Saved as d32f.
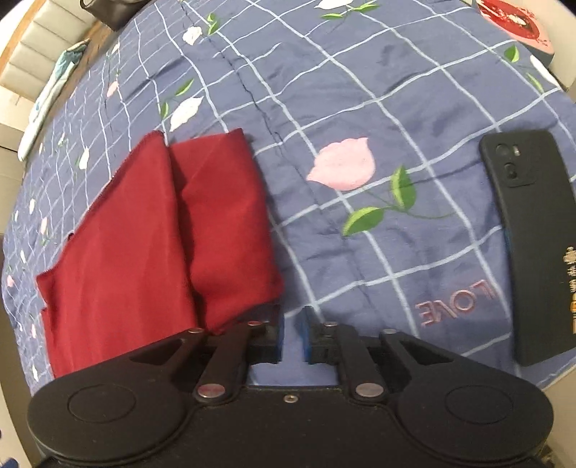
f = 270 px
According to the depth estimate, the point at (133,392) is 4.9 cm from the camera.
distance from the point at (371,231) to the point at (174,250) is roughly 15.5 cm
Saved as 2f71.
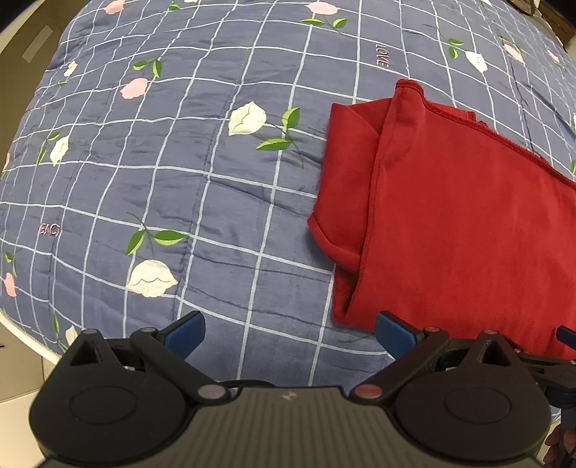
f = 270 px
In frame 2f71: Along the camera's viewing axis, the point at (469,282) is 22.7 cm out.
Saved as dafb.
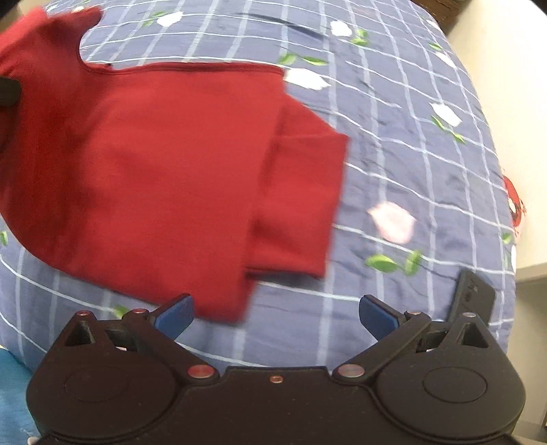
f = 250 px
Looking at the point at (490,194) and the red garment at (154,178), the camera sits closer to the red garment at (154,178).
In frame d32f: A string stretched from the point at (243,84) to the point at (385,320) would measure 26.7 cm.
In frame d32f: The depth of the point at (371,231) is 18.7 cm.
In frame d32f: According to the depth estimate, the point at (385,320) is 17.4 cm from the camera.
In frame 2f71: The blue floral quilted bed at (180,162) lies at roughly 26.7 cm from the camera.
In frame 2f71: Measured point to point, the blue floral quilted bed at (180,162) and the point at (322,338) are 23.6 cm apart.
